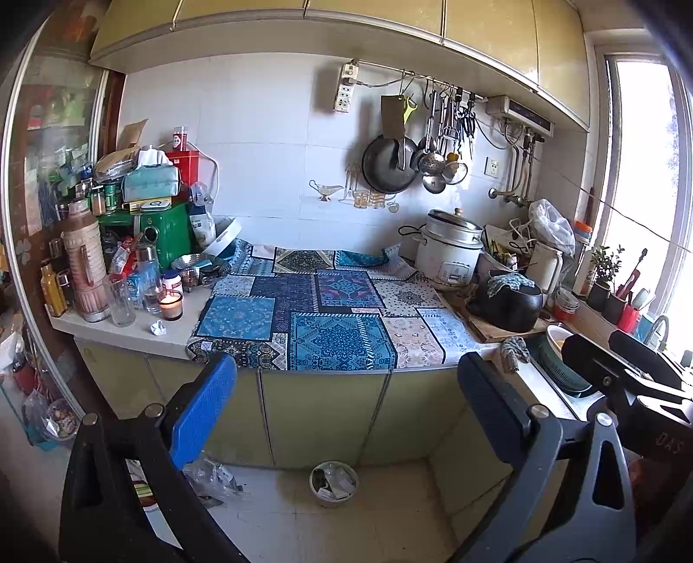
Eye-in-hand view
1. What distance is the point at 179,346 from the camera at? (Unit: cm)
51 centimeters
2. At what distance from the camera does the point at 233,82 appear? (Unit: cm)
71 centimeters
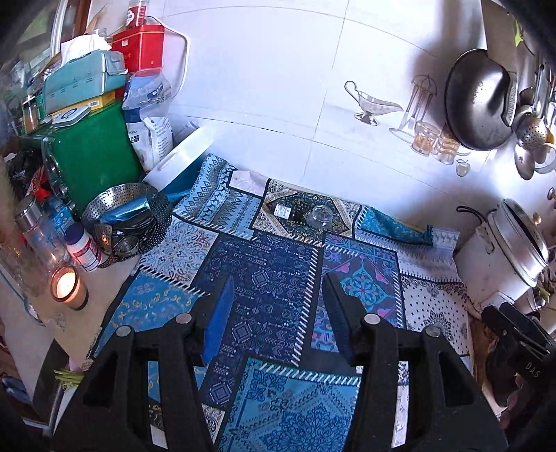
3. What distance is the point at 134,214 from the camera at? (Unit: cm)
34 centimeters
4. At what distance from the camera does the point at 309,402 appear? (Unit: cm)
23 centimeters
